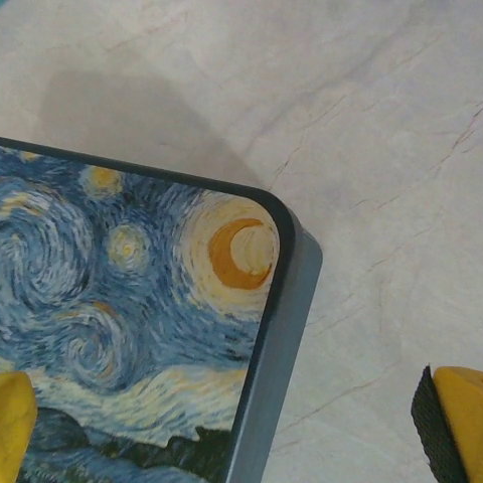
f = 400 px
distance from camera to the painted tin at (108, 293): 12.5 centimeters.
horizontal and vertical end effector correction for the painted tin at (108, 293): Left: 3.8 centimeters and up: 0.3 centimeters.
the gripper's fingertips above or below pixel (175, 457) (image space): Above.
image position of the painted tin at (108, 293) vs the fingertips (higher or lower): Higher.
